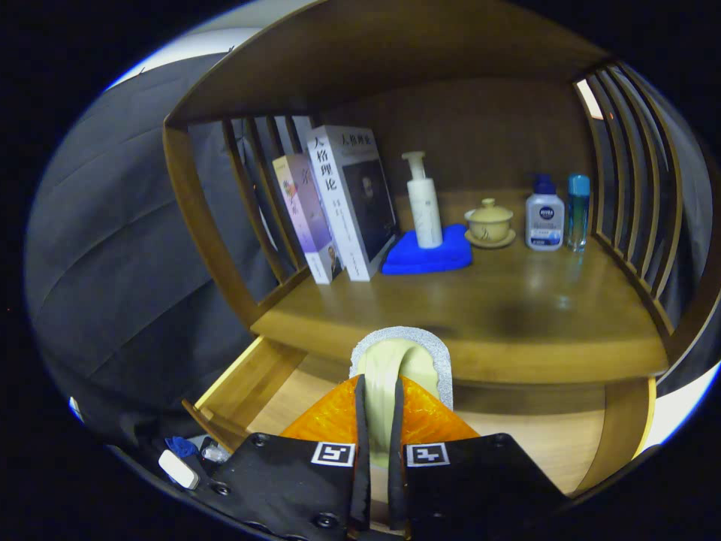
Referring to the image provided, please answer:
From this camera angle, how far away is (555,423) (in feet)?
0.507

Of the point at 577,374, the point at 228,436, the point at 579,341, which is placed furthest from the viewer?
the point at 228,436

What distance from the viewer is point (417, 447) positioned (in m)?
0.059

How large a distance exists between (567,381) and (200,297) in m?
0.963

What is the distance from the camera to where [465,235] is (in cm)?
39.3

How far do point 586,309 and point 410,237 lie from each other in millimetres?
324

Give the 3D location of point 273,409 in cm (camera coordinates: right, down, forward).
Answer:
(-14.2, 24.2, 30.8)

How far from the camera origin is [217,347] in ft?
2.541

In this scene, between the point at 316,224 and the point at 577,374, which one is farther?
the point at 316,224

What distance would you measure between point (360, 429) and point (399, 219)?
0.458 meters

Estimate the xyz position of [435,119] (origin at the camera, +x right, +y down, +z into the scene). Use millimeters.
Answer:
(125, -317, 350)

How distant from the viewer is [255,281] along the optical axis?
85.0 centimetres

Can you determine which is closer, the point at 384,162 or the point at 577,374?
the point at 577,374

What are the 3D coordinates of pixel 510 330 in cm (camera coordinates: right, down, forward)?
(14.8, 6.9, 20.6)

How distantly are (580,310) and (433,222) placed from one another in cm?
26.2

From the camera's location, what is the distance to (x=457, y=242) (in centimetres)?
36.9

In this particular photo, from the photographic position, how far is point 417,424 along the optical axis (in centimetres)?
8.0

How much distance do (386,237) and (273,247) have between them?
19.2 cm

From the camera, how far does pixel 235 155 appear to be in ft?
0.999

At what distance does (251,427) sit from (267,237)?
346mm

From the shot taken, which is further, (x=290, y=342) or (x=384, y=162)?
(x=384, y=162)

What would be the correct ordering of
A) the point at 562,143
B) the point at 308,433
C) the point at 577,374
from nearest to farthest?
the point at 308,433
the point at 577,374
the point at 562,143

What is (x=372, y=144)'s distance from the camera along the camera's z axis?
38.5 cm
